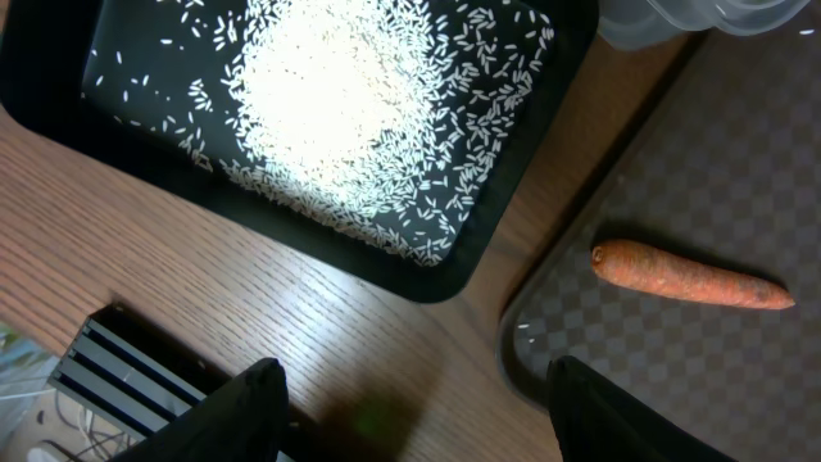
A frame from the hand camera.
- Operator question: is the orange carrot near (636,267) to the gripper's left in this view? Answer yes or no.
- no
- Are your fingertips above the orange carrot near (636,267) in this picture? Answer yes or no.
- no
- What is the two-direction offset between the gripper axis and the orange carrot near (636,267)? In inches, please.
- 5.0 in right, 2.0 in down
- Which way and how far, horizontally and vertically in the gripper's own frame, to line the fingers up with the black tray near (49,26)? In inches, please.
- 7.7 in left, 2.9 in up
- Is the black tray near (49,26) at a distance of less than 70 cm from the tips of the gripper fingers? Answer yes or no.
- yes
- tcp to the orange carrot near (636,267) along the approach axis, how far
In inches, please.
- around 5.3 in
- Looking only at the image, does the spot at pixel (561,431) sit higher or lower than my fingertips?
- lower
